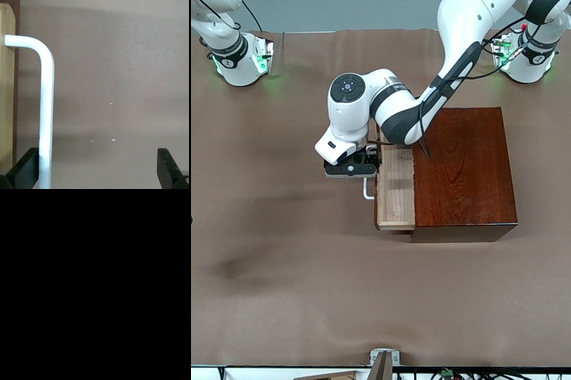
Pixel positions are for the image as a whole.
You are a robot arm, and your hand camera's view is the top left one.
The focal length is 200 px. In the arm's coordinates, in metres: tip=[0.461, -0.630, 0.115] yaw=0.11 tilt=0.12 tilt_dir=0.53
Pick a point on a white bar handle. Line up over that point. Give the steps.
White bar handle: pixel (45, 113)
Going straight down, the gripper lands at: (96, 123)
Error right in the image ≈ -0.036 m
Error up in the image ≈ 0.046 m
Image right, in the arm's axes = (cos(yaw), sin(yaw)) = (cos(0.11), sin(0.11)) = (0.994, 0.110)
Image up, in the arm's axes = (-sin(yaw), cos(yaw)) = (-0.110, 0.994)
Move = error right × image right + error up × image up = -0.036 × (0.994, 0.110) + 0.046 × (-0.110, 0.994) = (-0.041, 0.042) m
Target = tip + move = (0.461, -0.630) + (-0.041, 0.042) = (0.420, -0.588) m
Distance to move = √((-0.041)² + 0.042²) = 0.059 m
Lined up before the move (within 0.02 m)? 0.059 ≥ 0.02, so no
